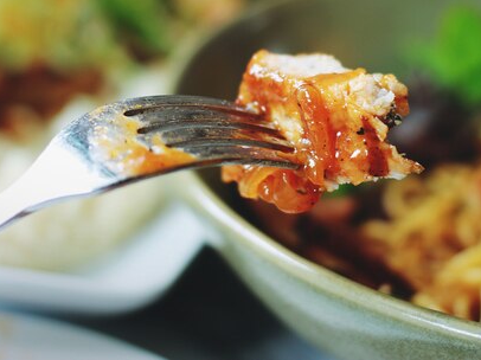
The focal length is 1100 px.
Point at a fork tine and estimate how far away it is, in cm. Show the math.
Location: (216, 135)
Edges: (139, 132), (292, 146)
Size in pixels = √((292 − 139)² + (146 − 132)²) = 154 px
Actual size ≈ 3.4 cm
Depth = focal length × actual size / size in pixels = 1100 × 3.4 / 154 = 24.3 cm
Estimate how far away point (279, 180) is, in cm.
24.4
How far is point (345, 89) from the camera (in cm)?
23.4
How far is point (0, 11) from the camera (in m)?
0.50
